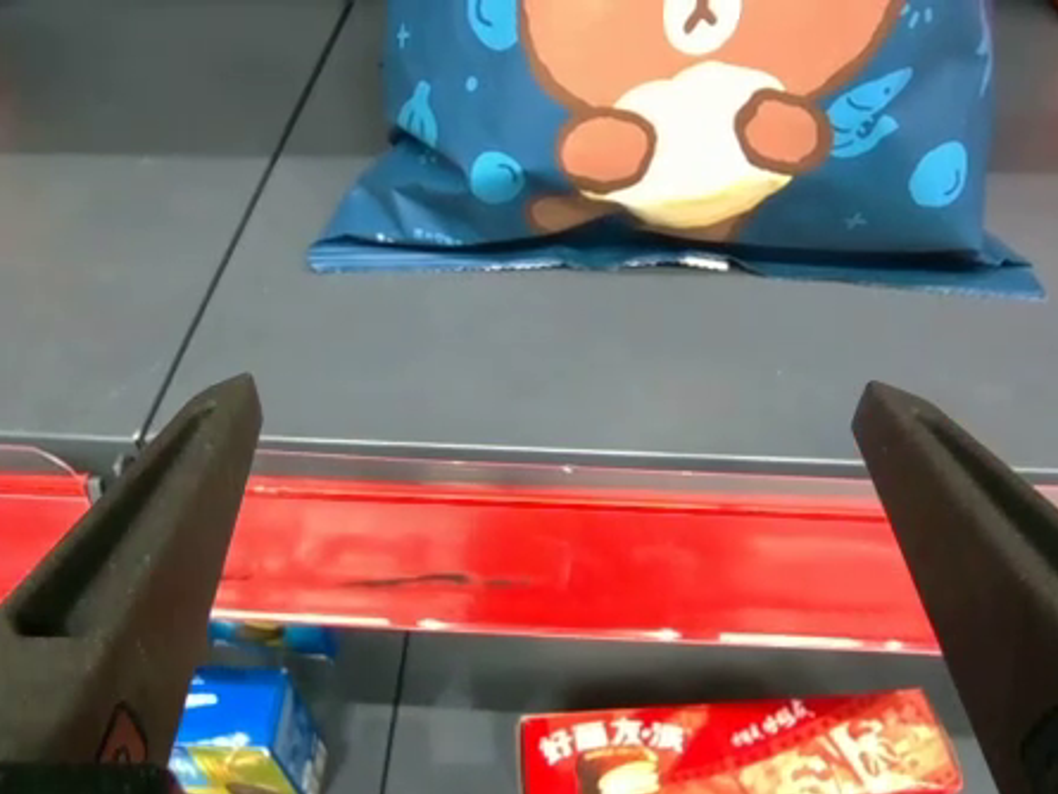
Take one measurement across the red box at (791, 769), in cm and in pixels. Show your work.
True span ≈ 24.1 cm
Endpoints: (524, 789), (956, 758)
Span in pixels = √((956 - 524)² + (789 - 758)²) = 433 px
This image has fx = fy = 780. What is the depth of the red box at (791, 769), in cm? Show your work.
Distance from the camera = focal length · true span / span in pixels = 780 · 24.1 / 433 = 43.4 cm
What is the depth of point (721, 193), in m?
0.202
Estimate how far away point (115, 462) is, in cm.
19.7
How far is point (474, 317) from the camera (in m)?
0.222
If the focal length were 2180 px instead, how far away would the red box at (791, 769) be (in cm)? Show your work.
Distance from the camera = focal length · true span / span in pixels = 2180 · 24.1 / 433 = 121.3 cm
